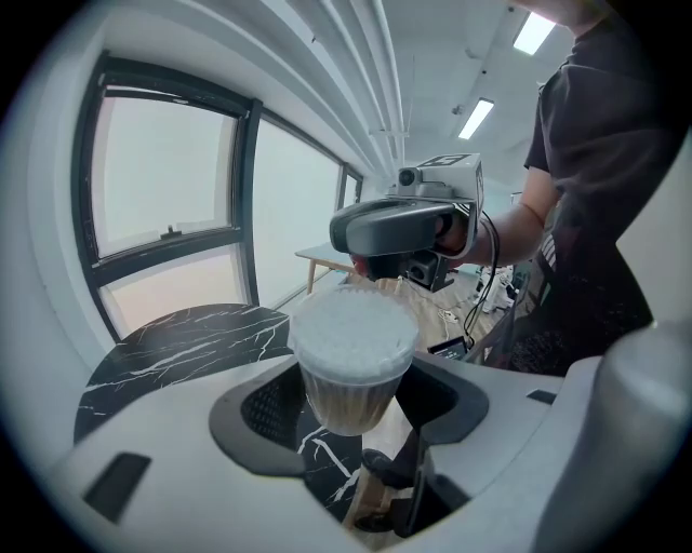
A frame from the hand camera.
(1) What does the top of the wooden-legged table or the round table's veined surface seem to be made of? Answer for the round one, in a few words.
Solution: Black marble or a marble-look material
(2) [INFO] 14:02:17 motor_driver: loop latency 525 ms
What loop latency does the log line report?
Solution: The log line reports a loop latency of 525 ms.
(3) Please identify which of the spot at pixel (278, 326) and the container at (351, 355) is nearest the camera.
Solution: I'd say the container at (351, 355).
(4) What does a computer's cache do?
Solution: Stores frequently used data for quick access
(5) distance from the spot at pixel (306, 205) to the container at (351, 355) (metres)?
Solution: Roughly 1.84 m in a straight line.
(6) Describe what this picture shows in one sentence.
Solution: A gripper holds a clear container full of white-tipped sticks above a round table, while a person beside it holds another camera-fitted device in a bright room with large windows.
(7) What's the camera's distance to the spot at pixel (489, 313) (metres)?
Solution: Maybe 2.06 m.
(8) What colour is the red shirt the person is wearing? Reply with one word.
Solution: Black
